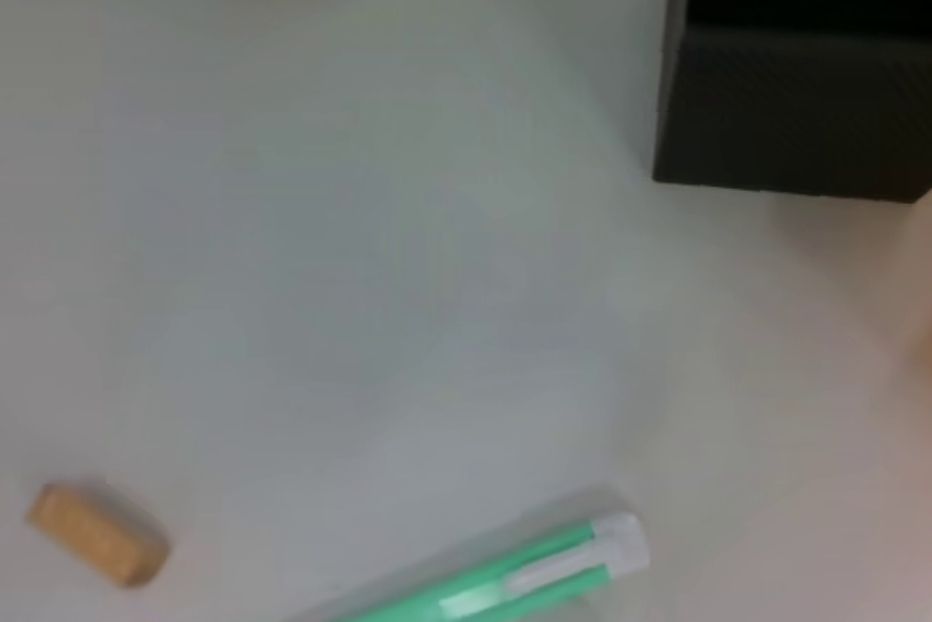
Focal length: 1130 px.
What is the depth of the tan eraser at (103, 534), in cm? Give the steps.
Real size ≈ 3.5 cm
Endpoints: (41, 492), (157, 571)
Size in pixels = √((157 - 41)² + (571 - 492)²) = 140 px
Distance = focal length · real size / size in pixels = 1130 · 3.5 / 140 = 28.2 cm
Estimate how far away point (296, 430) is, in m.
0.306
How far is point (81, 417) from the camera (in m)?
0.312
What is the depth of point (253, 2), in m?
0.342
